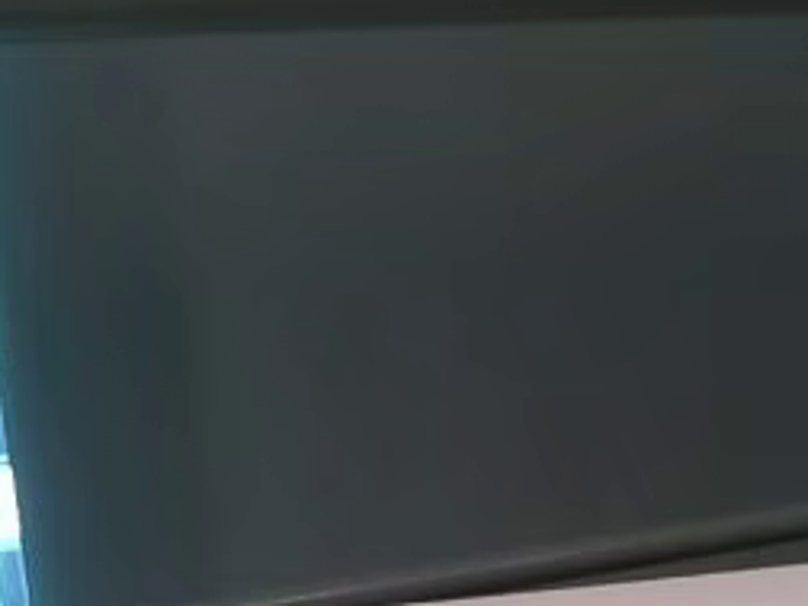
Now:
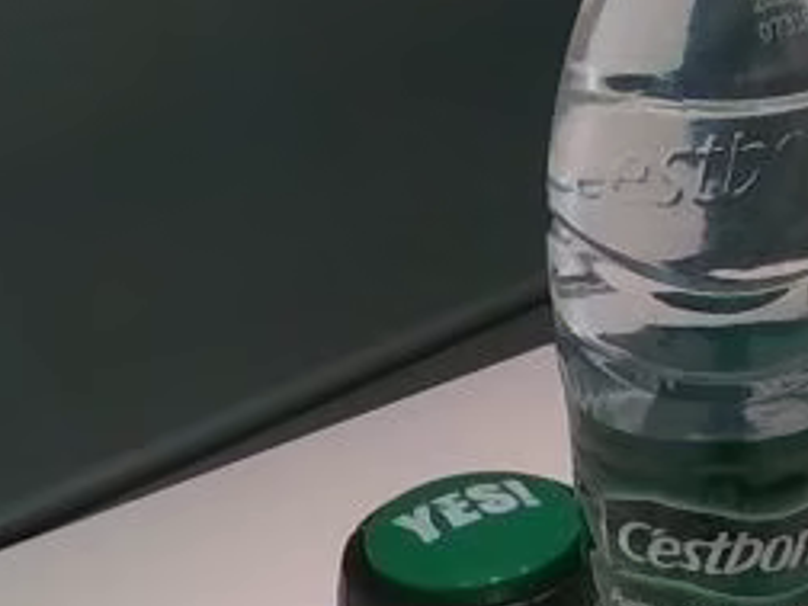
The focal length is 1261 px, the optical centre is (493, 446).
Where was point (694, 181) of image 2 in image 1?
out of view
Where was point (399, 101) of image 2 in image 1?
out of view
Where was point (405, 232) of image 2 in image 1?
out of view
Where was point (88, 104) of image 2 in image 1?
[644, 204]
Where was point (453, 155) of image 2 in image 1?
out of view
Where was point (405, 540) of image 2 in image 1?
out of view
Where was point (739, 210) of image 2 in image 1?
out of view
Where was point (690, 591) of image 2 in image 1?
out of view
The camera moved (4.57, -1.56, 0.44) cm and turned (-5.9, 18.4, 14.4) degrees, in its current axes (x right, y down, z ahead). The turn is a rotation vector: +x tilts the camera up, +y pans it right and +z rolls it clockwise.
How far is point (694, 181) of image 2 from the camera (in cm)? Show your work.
Same point in image 1: out of view, so can't triangulate
Estimated depth ≈ 19.8 cm
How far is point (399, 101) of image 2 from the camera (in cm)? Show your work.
Same point in image 1: out of view, so can't triangulate
Estimated depth ≈ 102.9 cm
